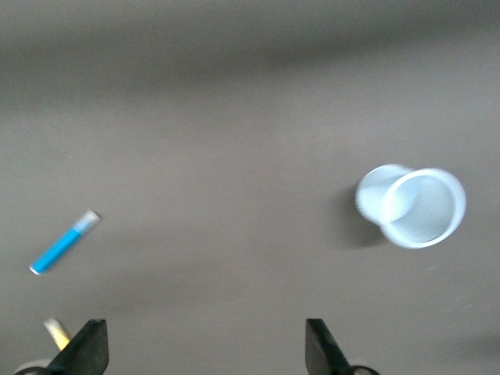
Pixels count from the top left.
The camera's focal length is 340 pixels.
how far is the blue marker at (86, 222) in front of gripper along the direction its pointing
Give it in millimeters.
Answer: 338
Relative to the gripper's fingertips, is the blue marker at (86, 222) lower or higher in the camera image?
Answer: higher
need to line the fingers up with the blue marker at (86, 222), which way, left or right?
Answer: left
